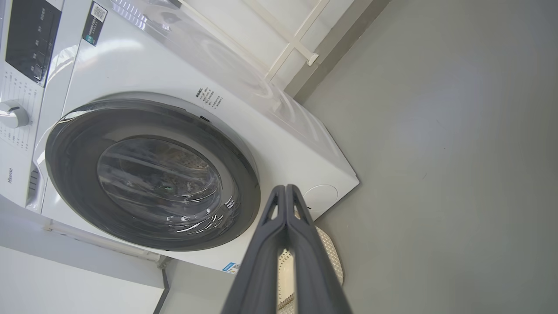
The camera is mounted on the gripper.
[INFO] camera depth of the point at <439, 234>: 373 millimeters
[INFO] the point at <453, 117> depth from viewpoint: 447 millimeters
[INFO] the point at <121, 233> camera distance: 537 millimeters
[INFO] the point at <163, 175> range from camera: 489 millimeters
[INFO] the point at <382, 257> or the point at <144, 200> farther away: The point at <144, 200>
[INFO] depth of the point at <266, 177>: 509 millimeters
